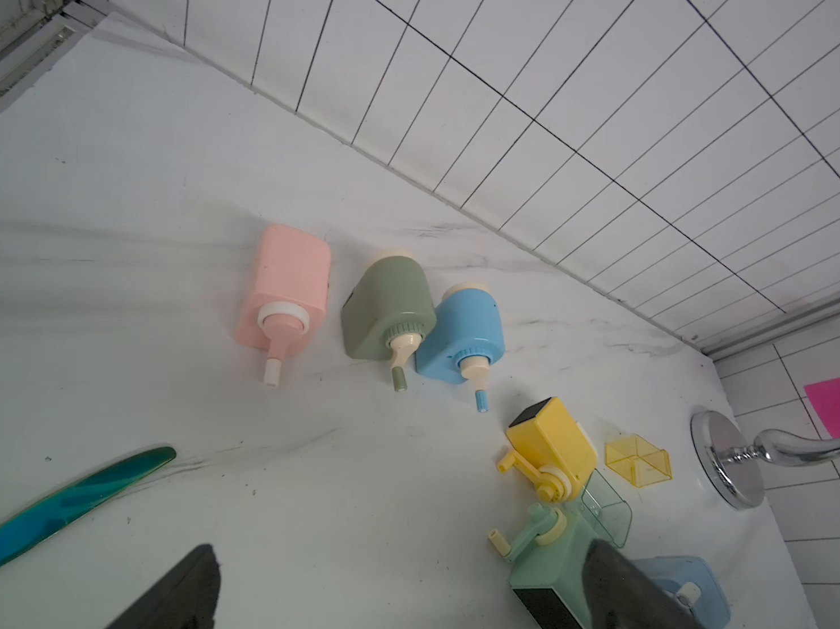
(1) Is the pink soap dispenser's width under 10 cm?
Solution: Yes
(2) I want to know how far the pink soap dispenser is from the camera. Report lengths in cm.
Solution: Somewhere near 25.8 cm.
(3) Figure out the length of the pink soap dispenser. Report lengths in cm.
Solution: 10.8 cm, roughly.
